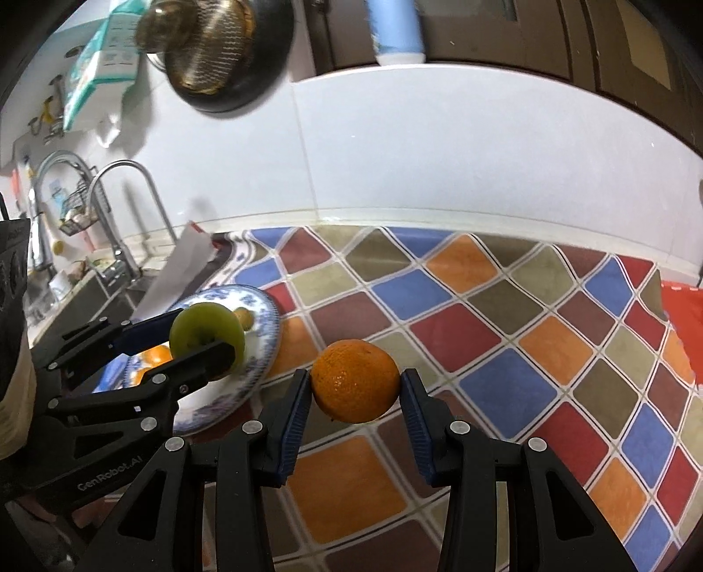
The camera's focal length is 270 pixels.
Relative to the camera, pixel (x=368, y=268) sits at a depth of 34.4 cm.
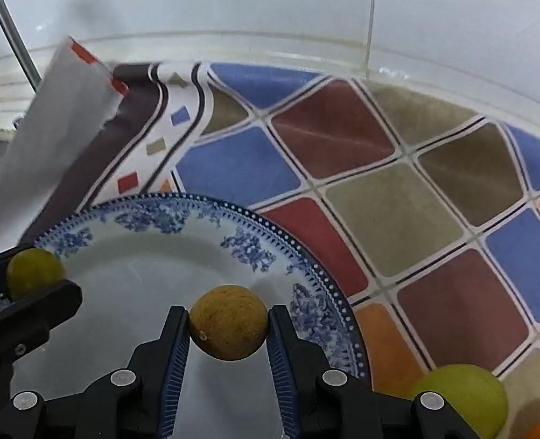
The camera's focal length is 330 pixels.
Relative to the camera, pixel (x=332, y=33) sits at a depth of 20.3 cm.
